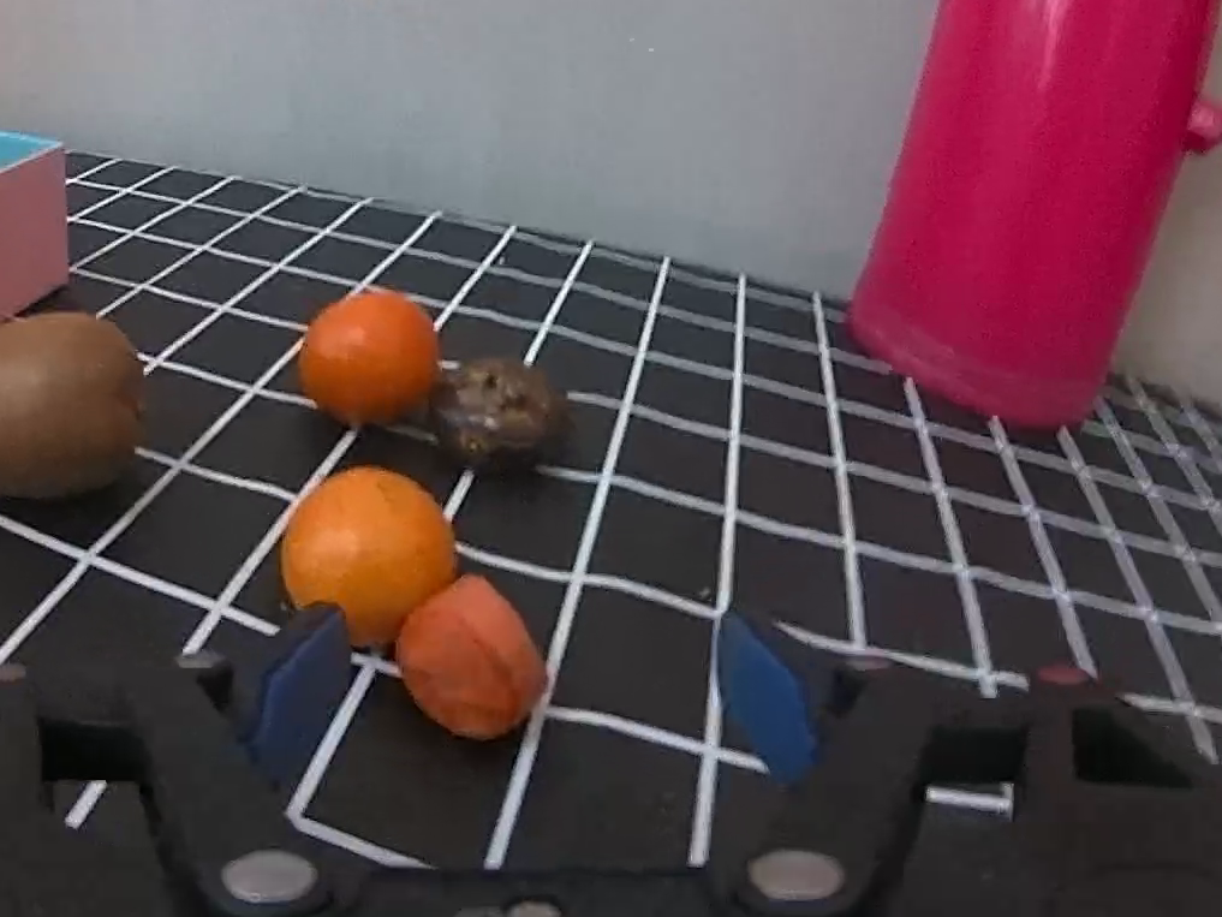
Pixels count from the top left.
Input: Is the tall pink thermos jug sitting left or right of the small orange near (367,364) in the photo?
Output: right
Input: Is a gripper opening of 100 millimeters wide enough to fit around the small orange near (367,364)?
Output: yep
